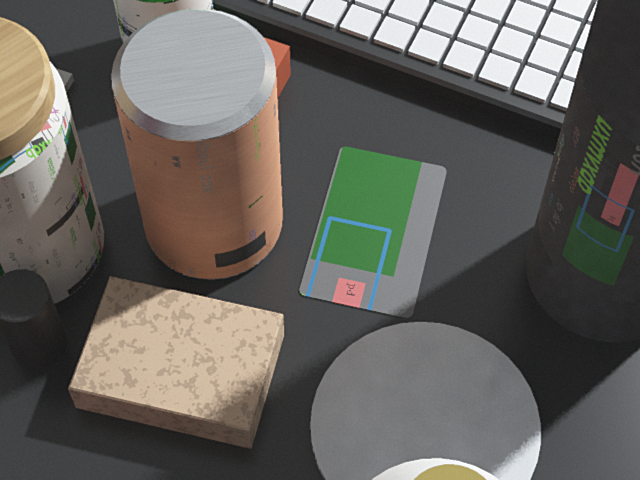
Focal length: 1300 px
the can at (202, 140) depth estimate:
509 mm
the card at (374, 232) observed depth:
623 mm
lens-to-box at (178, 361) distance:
566 mm
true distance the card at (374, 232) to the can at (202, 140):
139 mm
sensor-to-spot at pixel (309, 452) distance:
568 mm
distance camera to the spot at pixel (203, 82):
517 mm
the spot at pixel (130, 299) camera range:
581 mm
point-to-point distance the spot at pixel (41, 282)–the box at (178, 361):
68 mm
